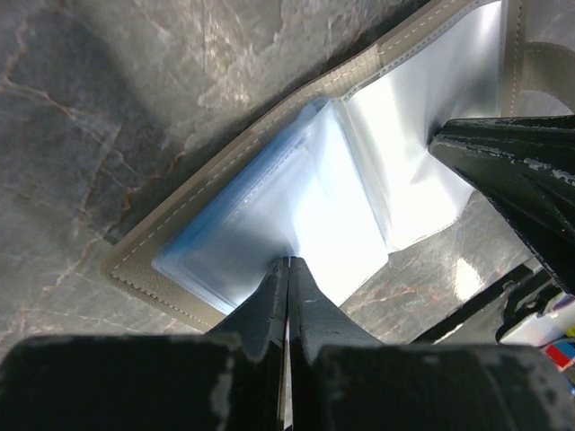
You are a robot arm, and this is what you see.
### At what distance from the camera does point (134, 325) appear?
It's about 142 mm away.

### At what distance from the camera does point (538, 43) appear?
It's about 143 mm away.

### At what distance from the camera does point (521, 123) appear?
It's about 125 mm away.

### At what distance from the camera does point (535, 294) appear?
It's about 355 mm away.

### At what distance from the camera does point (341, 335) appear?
It's about 78 mm away.

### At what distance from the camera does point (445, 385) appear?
It's about 31 mm away.

